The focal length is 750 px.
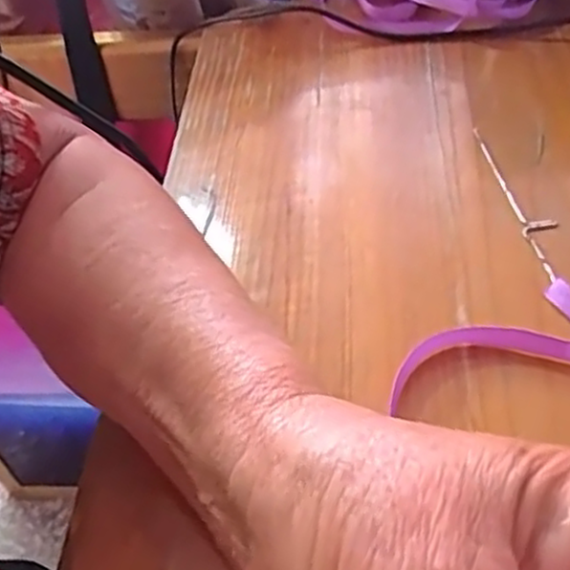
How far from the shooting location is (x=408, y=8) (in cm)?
45.2

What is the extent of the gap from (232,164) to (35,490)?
84.3cm

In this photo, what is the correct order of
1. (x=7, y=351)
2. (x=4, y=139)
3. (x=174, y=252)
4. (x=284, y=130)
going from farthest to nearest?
(x=7, y=351) > (x=284, y=130) > (x=4, y=139) > (x=174, y=252)

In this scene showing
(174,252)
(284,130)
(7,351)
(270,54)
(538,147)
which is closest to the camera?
(174,252)

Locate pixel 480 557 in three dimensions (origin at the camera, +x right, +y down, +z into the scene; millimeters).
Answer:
(33, 46, 126)

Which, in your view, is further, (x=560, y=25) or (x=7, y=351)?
(x=7, y=351)

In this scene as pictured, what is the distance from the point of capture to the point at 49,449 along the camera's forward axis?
1.058 m

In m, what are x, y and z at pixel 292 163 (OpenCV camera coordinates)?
(0.004, -0.061, 0.373)

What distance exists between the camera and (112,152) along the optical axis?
0.993 feet

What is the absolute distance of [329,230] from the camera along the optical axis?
0.334 m

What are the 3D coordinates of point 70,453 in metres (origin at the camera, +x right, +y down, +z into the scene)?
(-0.288, 0.227, 1.053)

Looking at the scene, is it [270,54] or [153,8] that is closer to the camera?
[270,54]

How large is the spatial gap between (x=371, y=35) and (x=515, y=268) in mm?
205

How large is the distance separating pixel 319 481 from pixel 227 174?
257 millimetres

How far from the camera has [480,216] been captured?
0.329m

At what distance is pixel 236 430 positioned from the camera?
17.6cm

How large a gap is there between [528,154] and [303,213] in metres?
0.116

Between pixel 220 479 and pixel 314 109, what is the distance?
0.274 metres

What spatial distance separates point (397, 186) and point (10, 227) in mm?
170

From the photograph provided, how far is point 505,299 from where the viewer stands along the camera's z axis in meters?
0.292

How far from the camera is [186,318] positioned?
0.718 feet

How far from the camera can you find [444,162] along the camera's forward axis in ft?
1.189

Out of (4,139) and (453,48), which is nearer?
(4,139)
